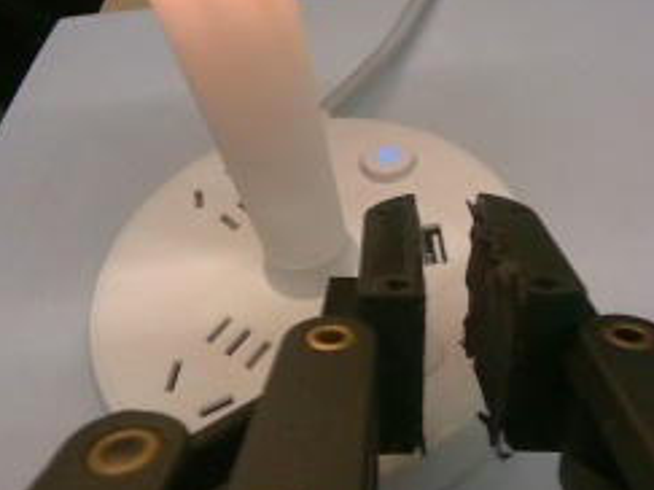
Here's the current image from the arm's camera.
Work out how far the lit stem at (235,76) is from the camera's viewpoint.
0.101 m
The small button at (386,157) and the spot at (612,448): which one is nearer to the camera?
The spot at (612,448)
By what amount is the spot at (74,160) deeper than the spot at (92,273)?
0.039 m
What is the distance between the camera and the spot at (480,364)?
0.096 m
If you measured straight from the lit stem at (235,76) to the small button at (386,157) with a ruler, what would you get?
0.079 m
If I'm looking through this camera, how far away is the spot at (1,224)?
0.231 m
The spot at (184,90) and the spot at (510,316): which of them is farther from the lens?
The spot at (184,90)
